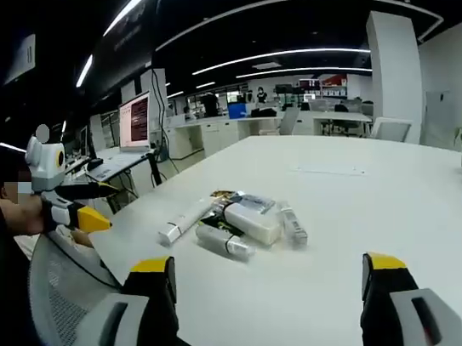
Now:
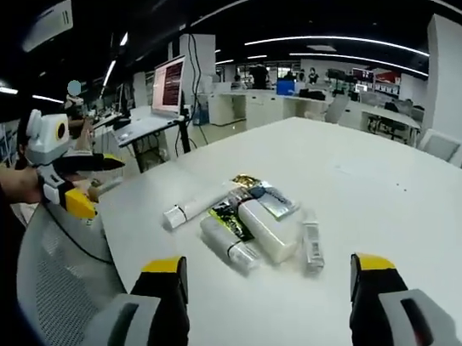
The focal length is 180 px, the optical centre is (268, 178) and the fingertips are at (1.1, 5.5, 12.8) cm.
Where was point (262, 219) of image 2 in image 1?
[247, 216]
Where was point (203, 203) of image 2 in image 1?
[192, 217]
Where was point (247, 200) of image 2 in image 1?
[229, 204]
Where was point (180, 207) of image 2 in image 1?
[173, 223]
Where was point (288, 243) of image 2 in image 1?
[273, 226]
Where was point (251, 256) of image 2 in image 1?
[246, 245]
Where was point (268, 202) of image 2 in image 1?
[247, 204]
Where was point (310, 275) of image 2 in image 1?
[298, 248]
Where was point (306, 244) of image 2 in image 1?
[288, 224]
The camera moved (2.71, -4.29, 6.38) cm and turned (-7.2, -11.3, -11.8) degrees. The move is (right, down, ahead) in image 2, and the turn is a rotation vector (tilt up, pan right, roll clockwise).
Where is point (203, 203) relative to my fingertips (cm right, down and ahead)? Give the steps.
In image 1: (192, 217)
Lens distortion: too large to triangulate
Estimated depth ≈ 35.2 cm
Right of the camera ≈ -13.3 cm
Down from the camera ≈ 5.2 cm
Offset = (right, down, depth) - fingertips = (-13.3, 5.2, 35.2) - (1.1, 5.5, 12.8) = (-14.4, -0.3, 22.4) cm
If I closed now, would that point be between the fingertips? no
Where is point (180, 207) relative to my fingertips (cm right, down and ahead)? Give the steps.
In image 1: (173, 223)
Lens distortion: too large to triangulate
Estimated depth ≈ 32.2 cm
Right of the camera ≈ -17.2 cm
Down from the camera ≈ 5.6 cm
Offset = (right, down, depth) - fingertips = (-17.2, 5.6, 32.2) - (1.1, 5.5, 12.8) = (-18.3, 0.1, 19.4) cm
If I closed now, would that point be between the fingertips? no
